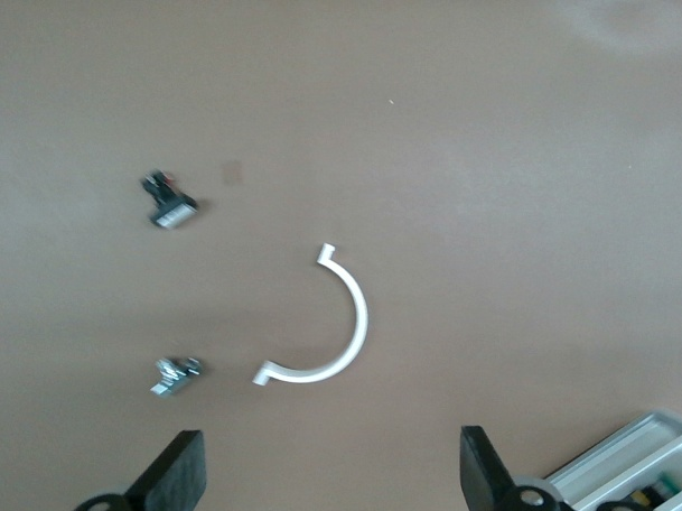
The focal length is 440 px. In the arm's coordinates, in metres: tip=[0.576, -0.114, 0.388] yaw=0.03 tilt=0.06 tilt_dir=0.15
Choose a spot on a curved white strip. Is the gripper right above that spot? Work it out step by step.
Curved white strip: at (270, 370)
Going straight down, the gripper lands at: (335, 299)
Gap right in the image: about -0.084 m
Gap up in the image: about -0.085 m
Image right, in the arm's axes = (cos(yaw), sin(yaw)) = (cos(0.03), sin(0.03)) = (1.000, 0.030)
Image up, in the arm's axes = (-sin(yaw), cos(yaw)) = (-0.030, 1.000)
Move = gap right * image right + gap up * image up = -0.084 * (1.000, 0.030) + (-0.085) * (-0.030, 1.000) = (-0.081, -0.088) m
Target = tip + move = (0.576, -0.114) + (-0.081, -0.088) = (0.495, -0.202) m
Distance to move = sqrt((-0.081)^2 + (-0.088)^2) = 0.120 m
Lined up (within 0.02 m)? 0.120 >= 0.02, so no
